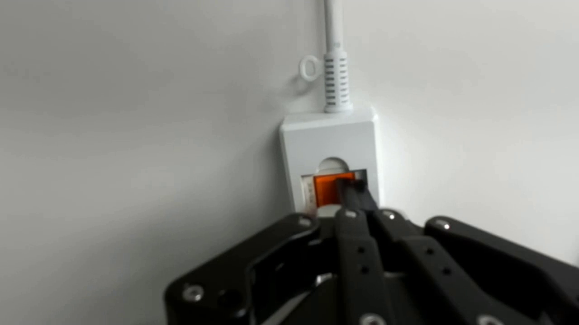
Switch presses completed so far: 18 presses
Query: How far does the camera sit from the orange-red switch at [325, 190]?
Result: 17.6 cm
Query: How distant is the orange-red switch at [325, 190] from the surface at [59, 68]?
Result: 17.8 cm
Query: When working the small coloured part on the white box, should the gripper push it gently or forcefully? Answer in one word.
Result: Gently
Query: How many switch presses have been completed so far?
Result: 18 presses
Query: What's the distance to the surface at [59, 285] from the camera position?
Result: 26.1 cm
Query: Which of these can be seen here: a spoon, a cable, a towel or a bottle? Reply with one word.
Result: Cable
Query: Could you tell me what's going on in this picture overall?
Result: A black gripper with visible screws reaches up from the bottom of the view and touches an orange-red switch on a small white box. A white cord runs up from the top of the box, with a little loop beside it. The background is a plain, pale surface with soft shadows.
